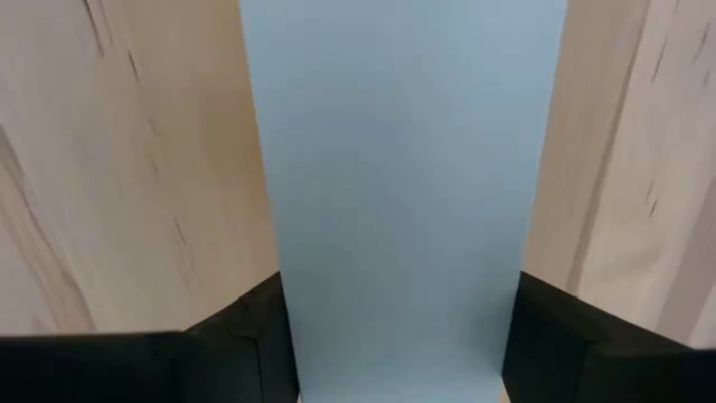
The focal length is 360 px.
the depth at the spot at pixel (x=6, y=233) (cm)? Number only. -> 13
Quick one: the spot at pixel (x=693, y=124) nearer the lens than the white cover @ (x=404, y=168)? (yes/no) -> No
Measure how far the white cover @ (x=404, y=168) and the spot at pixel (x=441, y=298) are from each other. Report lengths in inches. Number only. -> 1
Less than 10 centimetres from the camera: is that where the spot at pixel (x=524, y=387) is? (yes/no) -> Yes
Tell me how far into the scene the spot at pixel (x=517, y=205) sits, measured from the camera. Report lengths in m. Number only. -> 0.07
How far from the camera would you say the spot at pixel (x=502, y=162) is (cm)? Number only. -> 6
